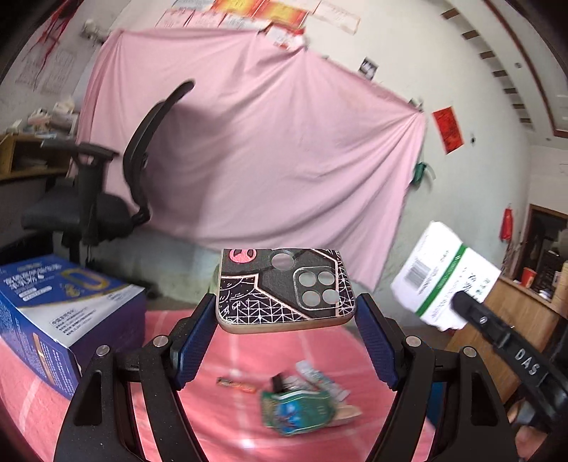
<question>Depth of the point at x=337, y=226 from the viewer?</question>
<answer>Roughly 105.4 centimetres</answer>
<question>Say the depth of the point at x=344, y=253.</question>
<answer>Roughly 112.5 centimetres</answer>
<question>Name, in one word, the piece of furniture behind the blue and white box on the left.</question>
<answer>Chair</answer>
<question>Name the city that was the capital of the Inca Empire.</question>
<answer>The capital of the Inca Empire was Cusco.</answer>
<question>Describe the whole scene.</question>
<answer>A black gripper holds a flat object with a dark patterned face above a surface covered in pink cloth, where a teal item and other small things lie. Another pink cloth hangs on the pale wall behind, with a black office chair and a blue and white box to the left. On the right, a second black gripper arm is near a white box with a green stripe, in front of wooden furniture.</answer>
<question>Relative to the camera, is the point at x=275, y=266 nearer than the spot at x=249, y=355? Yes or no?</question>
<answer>Yes</answer>
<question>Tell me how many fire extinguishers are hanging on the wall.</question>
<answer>There is one fire extinguisher on the wall.</answer>
